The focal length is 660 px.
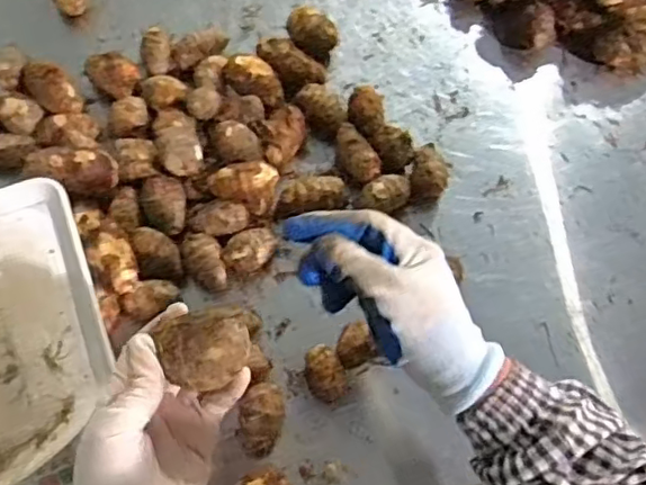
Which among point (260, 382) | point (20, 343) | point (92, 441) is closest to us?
point (92, 441)

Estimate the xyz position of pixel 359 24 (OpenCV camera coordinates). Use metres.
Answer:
(0.044, -0.263, 0.797)

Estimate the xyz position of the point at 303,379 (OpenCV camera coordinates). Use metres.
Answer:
(-0.019, 0.129, 0.625)

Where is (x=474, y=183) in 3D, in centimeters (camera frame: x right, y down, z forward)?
(16.5, -6.4, 72.2)

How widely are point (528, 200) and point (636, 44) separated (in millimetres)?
230

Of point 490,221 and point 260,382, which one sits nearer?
point 260,382

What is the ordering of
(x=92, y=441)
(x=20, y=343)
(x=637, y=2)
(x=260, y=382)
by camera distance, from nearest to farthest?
(x=92, y=441)
(x=20, y=343)
(x=260, y=382)
(x=637, y=2)

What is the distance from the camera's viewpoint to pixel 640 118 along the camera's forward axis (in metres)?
0.774

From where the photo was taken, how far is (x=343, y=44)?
782 millimetres

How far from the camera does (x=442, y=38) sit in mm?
794

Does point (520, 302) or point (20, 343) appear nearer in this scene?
point (20, 343)

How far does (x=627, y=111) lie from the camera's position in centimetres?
78.1

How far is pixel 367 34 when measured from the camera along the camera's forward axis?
2.599 feet

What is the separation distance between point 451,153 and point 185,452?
1.537ft

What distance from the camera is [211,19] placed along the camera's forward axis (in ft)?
2.538

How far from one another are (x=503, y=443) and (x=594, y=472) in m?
0.053

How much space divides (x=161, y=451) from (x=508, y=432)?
0.207m

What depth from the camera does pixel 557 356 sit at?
2.115ft

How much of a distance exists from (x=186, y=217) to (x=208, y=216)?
3.1 cm

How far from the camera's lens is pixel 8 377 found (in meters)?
0.491

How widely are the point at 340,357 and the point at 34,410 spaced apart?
267mm

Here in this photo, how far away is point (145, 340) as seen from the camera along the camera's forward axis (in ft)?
1.249

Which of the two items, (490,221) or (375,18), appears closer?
(490,221)
